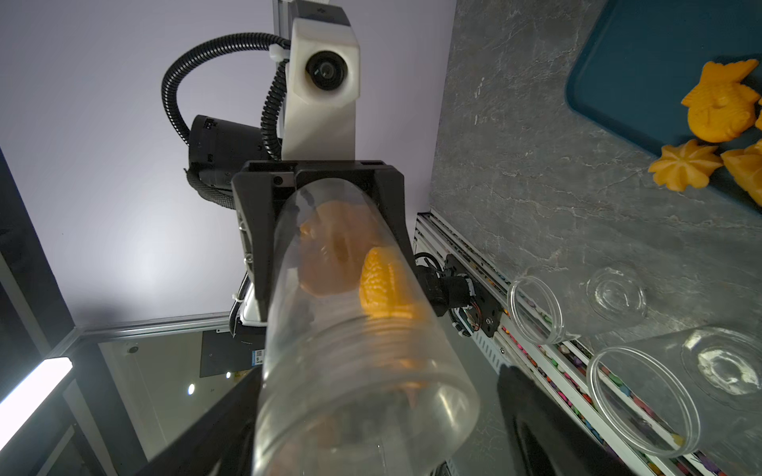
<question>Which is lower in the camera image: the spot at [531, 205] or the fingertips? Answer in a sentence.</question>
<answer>The fingertips are lower in the camera image.</answer>
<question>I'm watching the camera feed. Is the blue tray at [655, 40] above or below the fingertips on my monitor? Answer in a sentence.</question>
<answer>In the photo, the blue tray at [655, 40] is above the fingertips.</answer>
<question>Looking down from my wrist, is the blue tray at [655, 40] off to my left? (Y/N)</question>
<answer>N.</answer>
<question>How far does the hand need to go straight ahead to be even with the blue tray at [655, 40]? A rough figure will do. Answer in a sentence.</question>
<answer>The forward offset of the blue tray at [655, 40] from the gripper's fingertips along the tool axis is 10 in.</answer>
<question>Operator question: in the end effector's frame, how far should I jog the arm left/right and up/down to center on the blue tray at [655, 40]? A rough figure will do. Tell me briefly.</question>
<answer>You'd move 10 in to the right and 5 in up.</answer>
